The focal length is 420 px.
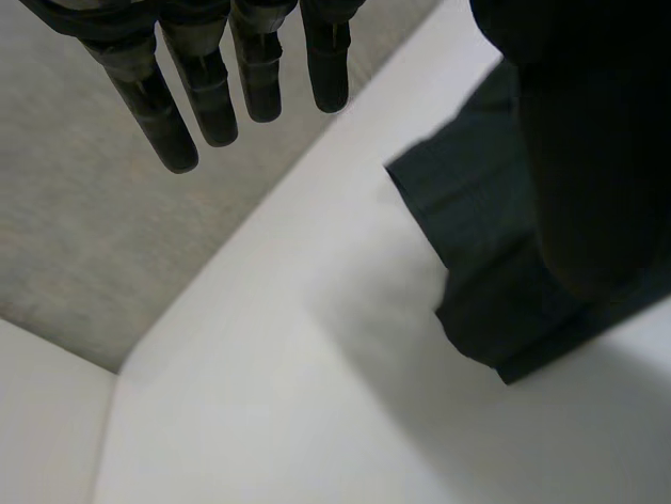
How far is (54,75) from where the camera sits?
1.586 feet

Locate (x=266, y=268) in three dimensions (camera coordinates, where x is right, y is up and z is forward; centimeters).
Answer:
(-7.9, -1.9, 47.9)

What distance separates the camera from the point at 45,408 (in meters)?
0.47

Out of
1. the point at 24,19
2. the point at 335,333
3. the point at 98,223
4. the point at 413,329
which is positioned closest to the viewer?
the point at 413,329

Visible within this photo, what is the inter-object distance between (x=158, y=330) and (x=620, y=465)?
0.56 meters

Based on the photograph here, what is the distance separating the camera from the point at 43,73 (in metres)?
0.48

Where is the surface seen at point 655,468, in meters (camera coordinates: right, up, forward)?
(0.118, -0.080, 0.152)

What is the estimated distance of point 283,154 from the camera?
0.60 meters

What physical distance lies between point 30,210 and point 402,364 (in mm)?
508

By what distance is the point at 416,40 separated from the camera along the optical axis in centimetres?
59.0

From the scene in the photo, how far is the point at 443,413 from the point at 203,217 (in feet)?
1.53

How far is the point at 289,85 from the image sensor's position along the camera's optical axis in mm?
578

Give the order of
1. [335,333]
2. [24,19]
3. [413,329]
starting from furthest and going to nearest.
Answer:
[24,19] > [335,333] > [413,329]

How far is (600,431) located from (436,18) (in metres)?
0.58

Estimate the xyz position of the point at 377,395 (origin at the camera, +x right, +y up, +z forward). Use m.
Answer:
(0.026, -0.089, 0.259)

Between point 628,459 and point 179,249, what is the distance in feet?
1.83

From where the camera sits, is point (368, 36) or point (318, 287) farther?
point (368, 36)

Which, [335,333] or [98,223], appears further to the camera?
[98,223]

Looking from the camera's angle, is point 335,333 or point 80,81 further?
point 80,81

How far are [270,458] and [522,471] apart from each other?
0.567 feet

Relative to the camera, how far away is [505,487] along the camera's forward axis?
0.18 m

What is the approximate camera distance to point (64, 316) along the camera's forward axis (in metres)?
0.57

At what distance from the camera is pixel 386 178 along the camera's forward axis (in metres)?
0.42
